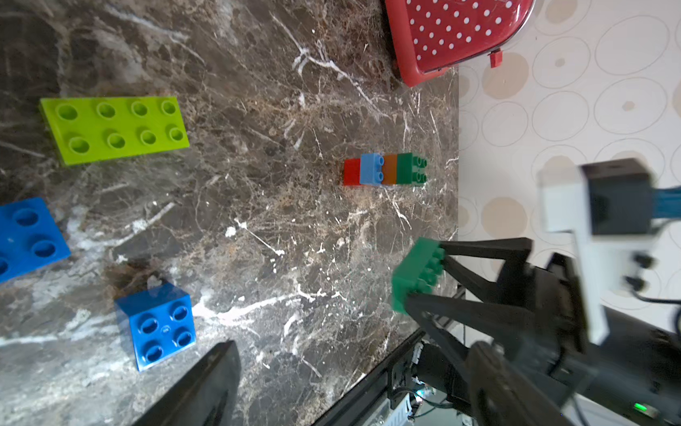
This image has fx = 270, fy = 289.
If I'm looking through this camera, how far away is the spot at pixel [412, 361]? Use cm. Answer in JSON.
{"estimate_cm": 49.1}
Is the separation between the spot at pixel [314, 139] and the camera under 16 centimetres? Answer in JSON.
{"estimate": false}
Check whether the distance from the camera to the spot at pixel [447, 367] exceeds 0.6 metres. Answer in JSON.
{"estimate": false}
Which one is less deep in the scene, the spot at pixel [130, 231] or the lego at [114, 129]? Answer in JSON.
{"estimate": "lego at [114, 129]"}
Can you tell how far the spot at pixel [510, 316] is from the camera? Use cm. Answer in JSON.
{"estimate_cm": 16.1}
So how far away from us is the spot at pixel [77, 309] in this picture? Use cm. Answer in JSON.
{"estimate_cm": 16.9}
